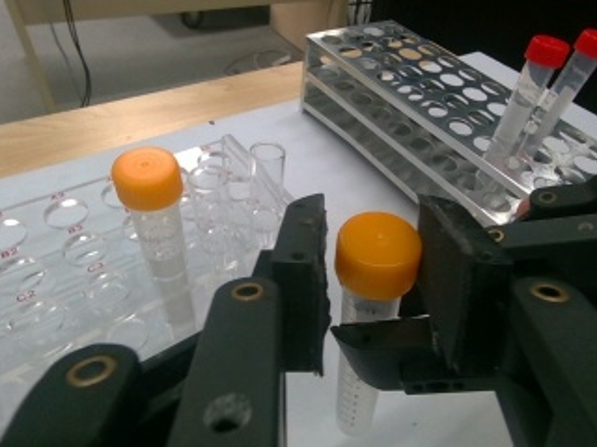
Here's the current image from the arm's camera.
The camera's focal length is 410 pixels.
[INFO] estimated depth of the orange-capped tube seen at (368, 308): 105 millimetres
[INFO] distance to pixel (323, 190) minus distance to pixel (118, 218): 131 millimetres
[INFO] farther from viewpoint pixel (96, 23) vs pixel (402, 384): pixel (96, 23)
